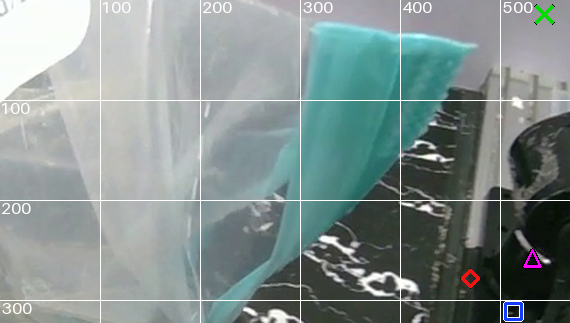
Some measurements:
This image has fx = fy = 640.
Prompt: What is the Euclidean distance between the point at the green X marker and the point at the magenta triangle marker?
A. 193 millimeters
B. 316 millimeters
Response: B

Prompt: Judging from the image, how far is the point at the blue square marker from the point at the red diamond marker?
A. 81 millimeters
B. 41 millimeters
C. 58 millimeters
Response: B

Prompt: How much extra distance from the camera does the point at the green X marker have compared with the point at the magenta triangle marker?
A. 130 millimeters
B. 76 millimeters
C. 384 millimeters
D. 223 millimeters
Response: D

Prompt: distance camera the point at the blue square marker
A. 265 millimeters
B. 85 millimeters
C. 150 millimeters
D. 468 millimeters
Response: D

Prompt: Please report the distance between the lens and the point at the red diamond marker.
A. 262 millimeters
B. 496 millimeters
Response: B

